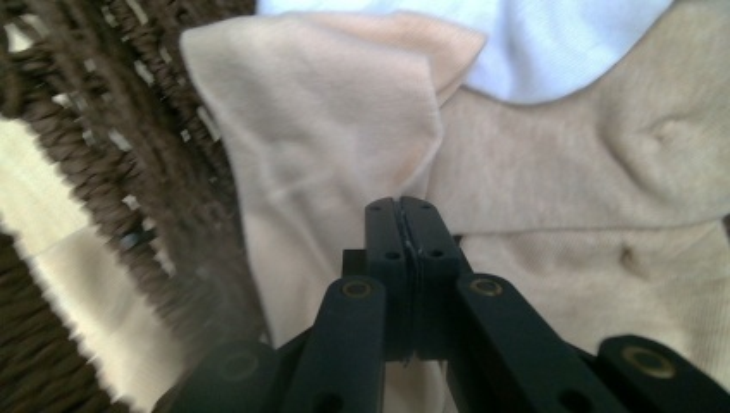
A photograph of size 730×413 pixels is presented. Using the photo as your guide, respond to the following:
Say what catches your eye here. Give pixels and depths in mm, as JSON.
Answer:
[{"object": "white garment", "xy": [551, 43], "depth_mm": 106}, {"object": "beige sock", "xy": [345, 147], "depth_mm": 98}]

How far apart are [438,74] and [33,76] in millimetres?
102

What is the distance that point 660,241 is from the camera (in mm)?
107

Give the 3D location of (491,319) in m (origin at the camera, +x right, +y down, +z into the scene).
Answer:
(0.021, 0.019, 0.063)

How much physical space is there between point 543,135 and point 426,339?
0.072 meters

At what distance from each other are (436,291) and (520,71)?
74 mm

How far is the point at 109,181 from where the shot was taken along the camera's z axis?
98 mm

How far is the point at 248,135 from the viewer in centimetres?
9.9

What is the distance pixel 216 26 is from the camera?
0.302 ft

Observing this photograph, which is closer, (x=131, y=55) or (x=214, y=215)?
(x=214, y=215)

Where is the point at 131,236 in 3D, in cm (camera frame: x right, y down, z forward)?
(-6.1, 0.8, 9.8)

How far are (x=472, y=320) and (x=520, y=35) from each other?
0.087 m

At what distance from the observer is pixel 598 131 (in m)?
0.106

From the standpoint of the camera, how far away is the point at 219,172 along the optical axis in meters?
0.148

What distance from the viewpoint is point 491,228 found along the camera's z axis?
0.385 feet

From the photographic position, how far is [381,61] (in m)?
0.090

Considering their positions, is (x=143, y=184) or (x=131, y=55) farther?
(x=131, y=55)

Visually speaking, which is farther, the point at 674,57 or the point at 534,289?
the point at 534,289
